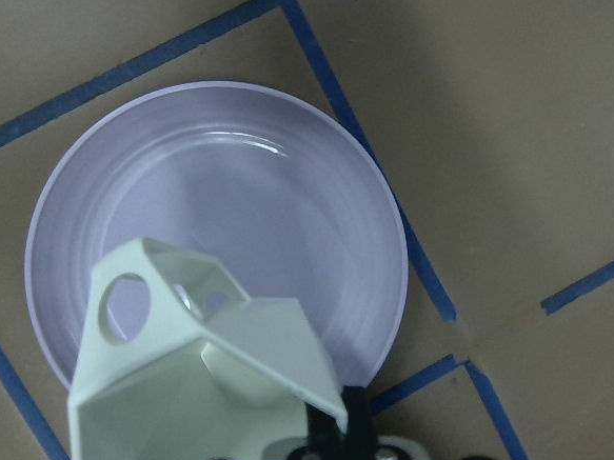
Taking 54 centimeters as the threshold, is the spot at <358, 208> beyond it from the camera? no
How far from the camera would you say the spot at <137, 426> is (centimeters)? In this image, the depth of the spot at <137, 426> is roughly 16.5 centimeters.
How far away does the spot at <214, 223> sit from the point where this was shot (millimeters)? The spot at <214, 223> has a depth from the camera of 276 millimeters.
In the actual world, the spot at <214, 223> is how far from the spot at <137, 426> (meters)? The spot at <214, 223> and the spot at <137, 426> are 0.132 meters apart.
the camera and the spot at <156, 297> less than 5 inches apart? no
